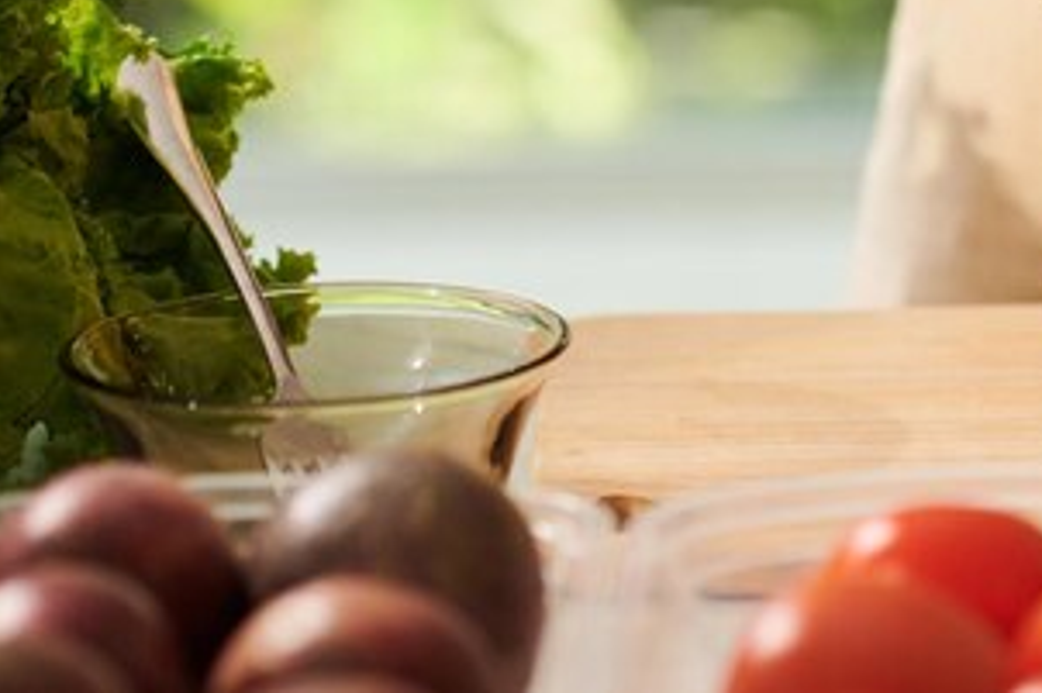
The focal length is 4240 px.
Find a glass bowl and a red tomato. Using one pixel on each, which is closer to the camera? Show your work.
Glass bowl: pixel (343, 370), depth ≈ 108.8 cm
Red tomato: pixel (957, 556), depth ≈ 86.6 cm
Compare the depths: 86.6 < 108.8
Closer: red tomato
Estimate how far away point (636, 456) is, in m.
1.177
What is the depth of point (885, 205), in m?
1.447
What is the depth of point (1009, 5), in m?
1.404
